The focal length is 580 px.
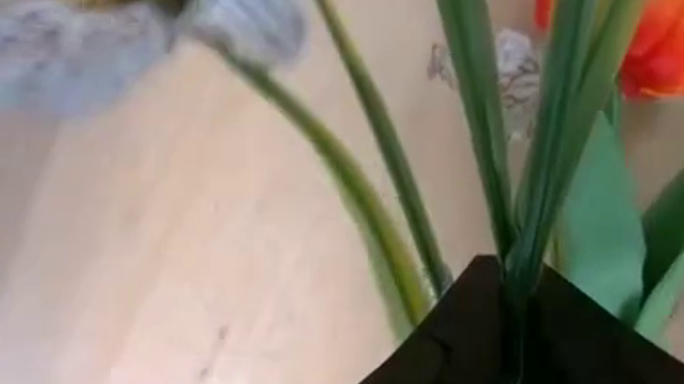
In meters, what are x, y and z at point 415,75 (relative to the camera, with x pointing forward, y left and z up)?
(0.143, -0.019, 0.029)

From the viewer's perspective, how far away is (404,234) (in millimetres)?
155

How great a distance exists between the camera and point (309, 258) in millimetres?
166

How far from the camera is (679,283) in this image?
0.122m

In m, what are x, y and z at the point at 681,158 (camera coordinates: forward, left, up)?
(0.126, -0.080, 0.008)

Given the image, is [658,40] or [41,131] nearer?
[658,40]

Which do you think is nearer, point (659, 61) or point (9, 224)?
point (659, 61)

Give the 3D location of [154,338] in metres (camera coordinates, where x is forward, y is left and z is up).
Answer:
(0.192, 0.057, -0.046)

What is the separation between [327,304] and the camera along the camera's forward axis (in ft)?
0.551

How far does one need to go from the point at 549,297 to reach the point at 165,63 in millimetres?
126

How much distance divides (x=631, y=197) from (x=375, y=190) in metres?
0.064

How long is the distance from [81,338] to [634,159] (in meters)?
0.178

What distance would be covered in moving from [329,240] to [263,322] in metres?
0.035

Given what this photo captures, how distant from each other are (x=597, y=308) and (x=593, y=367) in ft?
0.056

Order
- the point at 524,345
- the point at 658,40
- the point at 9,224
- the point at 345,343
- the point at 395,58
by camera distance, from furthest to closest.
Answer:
the point at 9,224, the point at 345,343, the point at 395,58, the point at 658,40, the point at 524,345

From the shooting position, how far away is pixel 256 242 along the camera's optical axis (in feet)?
0.559

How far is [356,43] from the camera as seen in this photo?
0.478ft

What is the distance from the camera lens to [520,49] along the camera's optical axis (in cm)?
12.9

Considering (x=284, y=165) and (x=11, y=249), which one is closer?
(x=284, y=165)

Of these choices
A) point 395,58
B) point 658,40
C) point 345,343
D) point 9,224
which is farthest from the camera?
point 9,224

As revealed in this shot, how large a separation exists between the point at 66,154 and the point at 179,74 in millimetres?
47

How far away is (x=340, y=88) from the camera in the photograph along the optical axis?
0.493 ft

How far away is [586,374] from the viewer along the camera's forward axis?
0.195 ft
